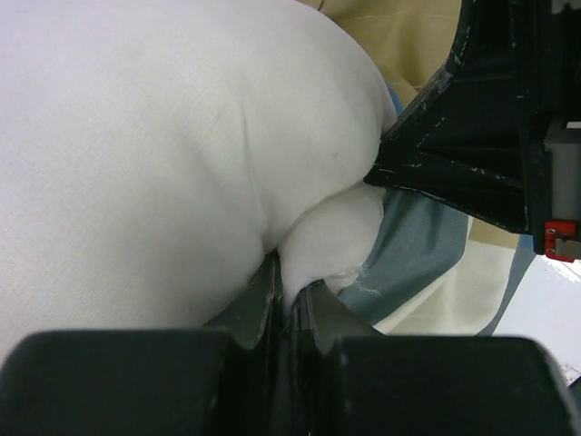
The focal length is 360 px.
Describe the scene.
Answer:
A large, puffy white fabric item, possibly a pillow, fills the left and upper part of the view. Dark gripper parts are at the bottom, and another black device with grey and red parts is at the right. Tan, blue-grey and cream areas are visible behind them.
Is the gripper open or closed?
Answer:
The gripper's fingers look nearly closed, with fabric pinched between them.
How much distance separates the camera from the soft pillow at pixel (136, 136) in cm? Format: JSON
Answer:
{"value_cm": 9.8}
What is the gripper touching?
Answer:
It is pinching part of a soft white fabric item.
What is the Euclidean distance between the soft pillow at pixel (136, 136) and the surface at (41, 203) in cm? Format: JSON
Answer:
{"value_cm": 2.9}
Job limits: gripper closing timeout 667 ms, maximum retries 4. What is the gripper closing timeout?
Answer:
The gripper closing timeout is 667 ms.
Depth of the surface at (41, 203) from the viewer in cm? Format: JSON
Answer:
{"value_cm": 8.9}
